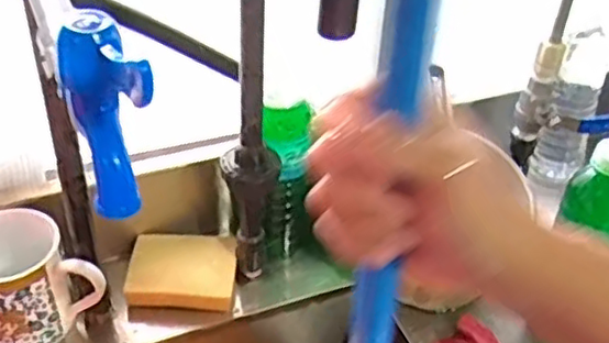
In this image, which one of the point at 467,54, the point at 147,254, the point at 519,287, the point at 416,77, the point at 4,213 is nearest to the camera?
the point at 416,77

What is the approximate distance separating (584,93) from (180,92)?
447 mm

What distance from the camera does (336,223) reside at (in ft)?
1.063

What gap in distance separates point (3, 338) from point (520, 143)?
20.84 inches

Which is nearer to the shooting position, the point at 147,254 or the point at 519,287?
the point at 519,287

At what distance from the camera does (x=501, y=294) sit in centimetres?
32.3

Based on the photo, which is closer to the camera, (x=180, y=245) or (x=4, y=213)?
(x=4, y=213)

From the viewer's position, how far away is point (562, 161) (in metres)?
0.846

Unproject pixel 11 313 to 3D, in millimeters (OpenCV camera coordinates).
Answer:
(-244, 118, 614)

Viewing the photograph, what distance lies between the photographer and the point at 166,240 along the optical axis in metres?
0.721

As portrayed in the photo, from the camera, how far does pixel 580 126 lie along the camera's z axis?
2.372 ft

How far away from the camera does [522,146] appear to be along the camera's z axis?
0.766 m

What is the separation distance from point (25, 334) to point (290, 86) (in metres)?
0.318

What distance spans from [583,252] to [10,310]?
47.7 cm

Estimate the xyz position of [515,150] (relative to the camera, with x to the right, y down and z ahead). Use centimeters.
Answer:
(22.3, -2.3, 77.3)

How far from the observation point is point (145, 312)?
27.23 inches

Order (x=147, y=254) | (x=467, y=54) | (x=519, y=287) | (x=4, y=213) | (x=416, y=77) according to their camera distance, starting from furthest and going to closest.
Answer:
1. (x=467, y=54)
2. (x=147, y=254)
3. (x=4, y=213)
4. (x=519, y=287)
5. (x=416, y=77)

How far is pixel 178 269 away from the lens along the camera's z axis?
700 mm

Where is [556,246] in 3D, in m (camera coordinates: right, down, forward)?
(0.107, 0.032, 0.309)

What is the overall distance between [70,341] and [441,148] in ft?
1.671

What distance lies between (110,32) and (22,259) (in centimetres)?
42.3

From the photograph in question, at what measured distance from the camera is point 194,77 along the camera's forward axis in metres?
0.823

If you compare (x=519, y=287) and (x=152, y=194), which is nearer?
(x=519, y=287)
